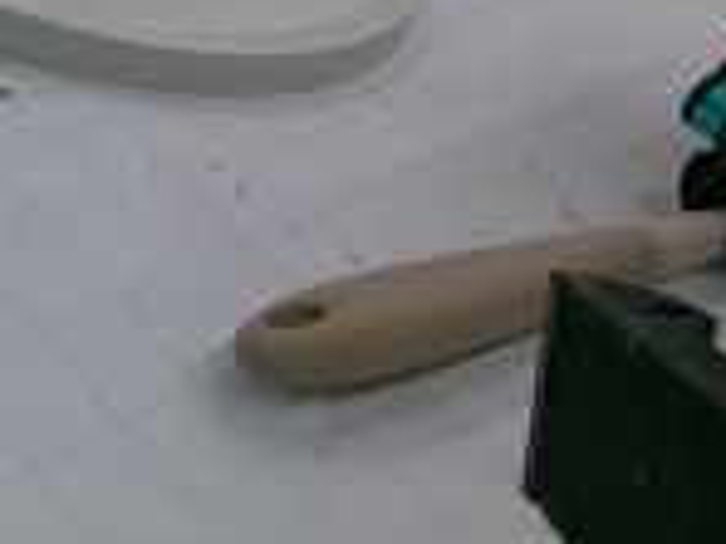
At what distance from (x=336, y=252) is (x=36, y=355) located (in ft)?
0.26

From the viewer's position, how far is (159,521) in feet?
0.56

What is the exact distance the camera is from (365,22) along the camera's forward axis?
12.09 inches

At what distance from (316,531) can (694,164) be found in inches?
6.61

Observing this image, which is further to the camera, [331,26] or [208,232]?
[331,26]

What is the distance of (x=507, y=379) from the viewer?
0.23m

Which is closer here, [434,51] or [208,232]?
[208,232]

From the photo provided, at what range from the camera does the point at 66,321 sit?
194 mm

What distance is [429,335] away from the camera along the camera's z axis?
0.705 feet

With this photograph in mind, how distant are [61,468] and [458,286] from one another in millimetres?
90

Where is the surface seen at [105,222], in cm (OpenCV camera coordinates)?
(-5.4, -1.0, 21.9)

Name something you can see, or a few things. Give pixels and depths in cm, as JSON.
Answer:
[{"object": "beige handle", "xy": [458, 301], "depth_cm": 22.0}]

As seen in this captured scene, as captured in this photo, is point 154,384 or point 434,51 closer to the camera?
point 154,384

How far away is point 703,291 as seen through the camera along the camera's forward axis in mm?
288

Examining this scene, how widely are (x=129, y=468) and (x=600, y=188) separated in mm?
174

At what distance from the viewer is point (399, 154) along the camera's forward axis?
28.3 centimetres

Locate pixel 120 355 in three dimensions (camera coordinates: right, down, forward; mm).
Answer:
(-45, 15, 194)

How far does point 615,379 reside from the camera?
100 mm
